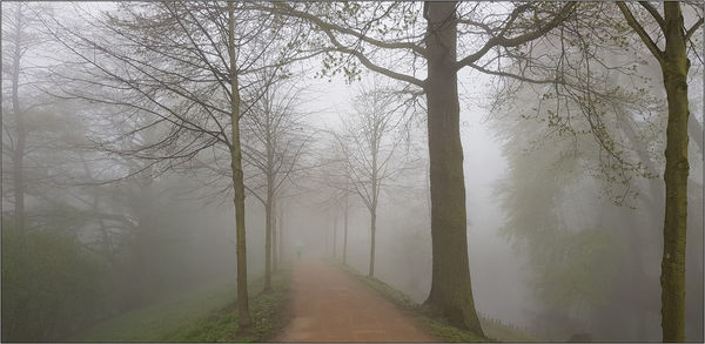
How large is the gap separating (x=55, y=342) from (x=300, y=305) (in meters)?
10.3

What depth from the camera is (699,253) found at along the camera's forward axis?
15.8 metres

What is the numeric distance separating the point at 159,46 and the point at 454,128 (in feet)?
19.0

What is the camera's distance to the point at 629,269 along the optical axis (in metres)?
16.9

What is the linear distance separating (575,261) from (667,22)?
47.8 feet

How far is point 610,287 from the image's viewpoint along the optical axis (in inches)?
628

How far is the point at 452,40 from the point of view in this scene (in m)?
8.38

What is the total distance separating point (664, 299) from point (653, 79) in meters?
17.7

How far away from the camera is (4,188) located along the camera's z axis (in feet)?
52.7

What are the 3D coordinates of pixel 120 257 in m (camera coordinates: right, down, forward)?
(-11.46, 4.23, 18.17)

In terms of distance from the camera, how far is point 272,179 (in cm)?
1178

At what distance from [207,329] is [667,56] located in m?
8.52

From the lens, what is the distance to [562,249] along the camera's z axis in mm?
17219

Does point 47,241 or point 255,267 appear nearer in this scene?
point 47,241

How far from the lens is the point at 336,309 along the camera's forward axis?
831 cm

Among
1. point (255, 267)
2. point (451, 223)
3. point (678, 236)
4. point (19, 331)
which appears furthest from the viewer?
point (255, 267)

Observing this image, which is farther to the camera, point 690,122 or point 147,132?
point 147,132

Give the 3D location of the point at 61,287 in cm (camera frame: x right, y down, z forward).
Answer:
(-993, 393, 1257)

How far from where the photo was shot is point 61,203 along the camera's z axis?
16172 millimetres

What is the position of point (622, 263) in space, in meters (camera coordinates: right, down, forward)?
(12.33, 4.19, 16.83)

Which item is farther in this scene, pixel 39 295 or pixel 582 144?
pixel 582 144

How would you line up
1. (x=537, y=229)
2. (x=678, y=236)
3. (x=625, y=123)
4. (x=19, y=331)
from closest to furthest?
(x=678, y=236) → (x=19, y=331) → (x=625, y=123) → (x=537, y=229)

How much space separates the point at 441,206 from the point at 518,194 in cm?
1390
